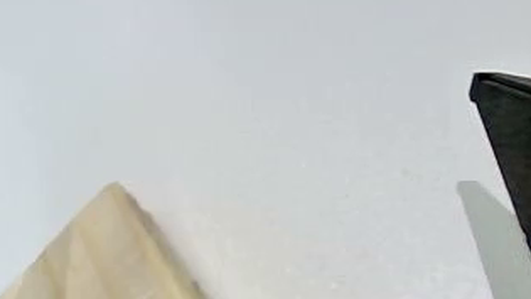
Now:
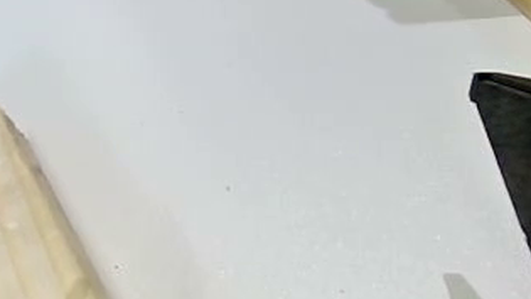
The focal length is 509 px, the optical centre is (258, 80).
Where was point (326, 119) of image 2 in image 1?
out of view
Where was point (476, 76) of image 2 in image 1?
on the gripper
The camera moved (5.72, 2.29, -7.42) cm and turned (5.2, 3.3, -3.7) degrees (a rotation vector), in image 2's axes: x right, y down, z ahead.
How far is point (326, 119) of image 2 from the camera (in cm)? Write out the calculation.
In image 1: out of view, so can't triangulate
Depth ≈ 18.3 cm
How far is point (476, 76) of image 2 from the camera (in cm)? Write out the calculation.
In image 1: it moves with the camera, so can't triangulate
Depth ≈ 9.7 cm
